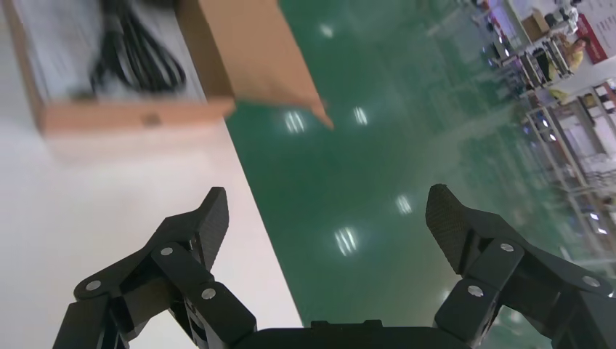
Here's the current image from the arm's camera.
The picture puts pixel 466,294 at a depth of 8 centimeters.
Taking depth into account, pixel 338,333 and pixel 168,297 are 6 centimeters apart.
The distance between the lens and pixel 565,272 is 9 centimeters.
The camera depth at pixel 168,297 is 10 centimeters.
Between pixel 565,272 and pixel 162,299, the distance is 12 centimeters.
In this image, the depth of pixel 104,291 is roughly 8 centimeters.
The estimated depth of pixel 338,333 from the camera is 7 centimeters.
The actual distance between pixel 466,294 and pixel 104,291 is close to 9 centimeters.
